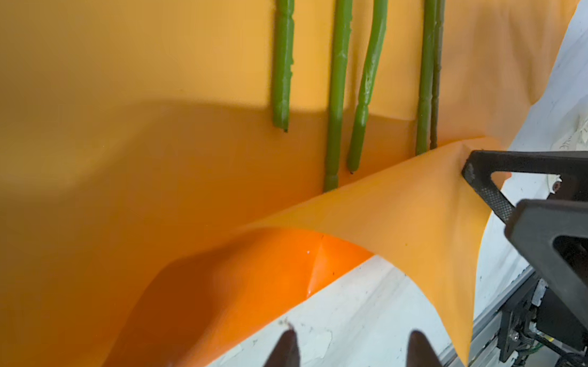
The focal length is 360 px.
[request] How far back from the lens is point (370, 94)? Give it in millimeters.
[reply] 153mm.
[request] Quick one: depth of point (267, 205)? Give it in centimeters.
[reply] 14.1cm.
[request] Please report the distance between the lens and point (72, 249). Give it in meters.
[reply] 0.107m.
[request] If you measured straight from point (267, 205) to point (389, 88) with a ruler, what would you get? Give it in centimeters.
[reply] 7.9cm.
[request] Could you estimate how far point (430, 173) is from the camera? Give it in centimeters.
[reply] 16.8cm.
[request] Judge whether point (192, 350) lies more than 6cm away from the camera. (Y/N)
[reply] Y.
